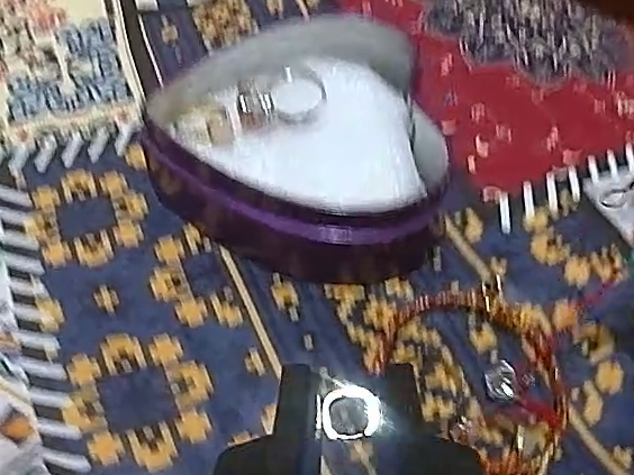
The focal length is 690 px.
Q1. please estimate depth for the heart-shaped purple jewelry box
A1. 19.6 cm

Q2. How wide does the hand have to open to take the heart-shaped purple jewelry box?
A2. 8.8 cm

